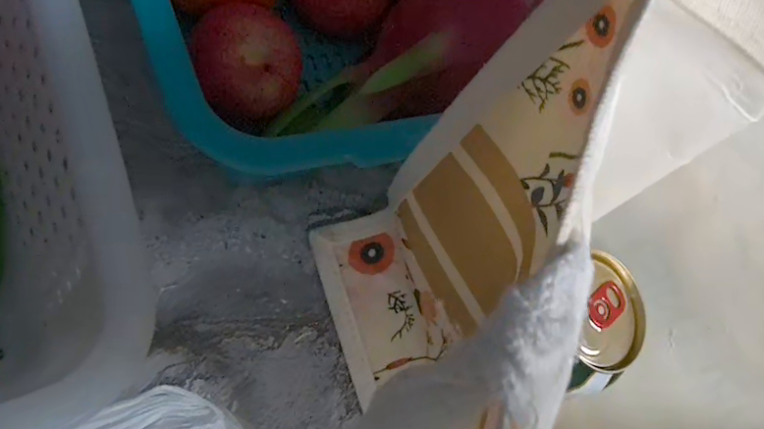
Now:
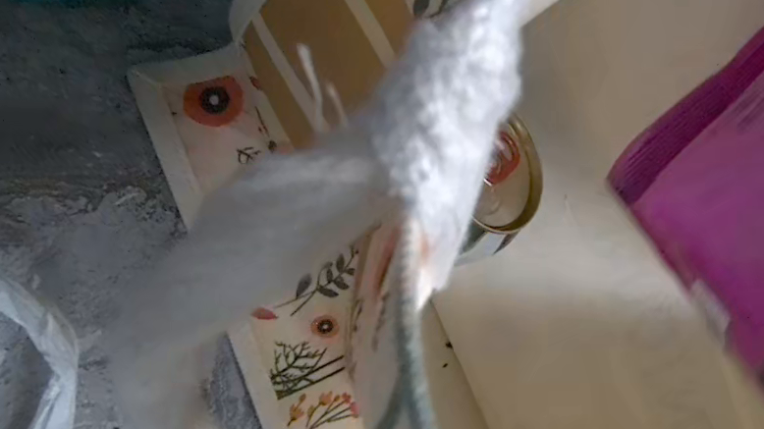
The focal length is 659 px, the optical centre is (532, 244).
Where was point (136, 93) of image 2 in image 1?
[314, 250]
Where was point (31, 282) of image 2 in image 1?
[232, 406]
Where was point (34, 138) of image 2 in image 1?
[241, 291]
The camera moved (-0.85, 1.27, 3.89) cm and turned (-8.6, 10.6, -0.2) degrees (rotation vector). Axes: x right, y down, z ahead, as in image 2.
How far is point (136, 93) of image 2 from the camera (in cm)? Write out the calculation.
Match in image 1: (314, 250)
Lens distortion: small, but non-square pixels can throw off triangulation
Estimated depth ≈ 28.7 cm
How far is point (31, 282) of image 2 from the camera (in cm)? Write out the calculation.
Match in image 1: (232, 406)
Lens distortion: small, but non-square pixels can throw off triangulation
Estimated depth ≈ 25.0 cm
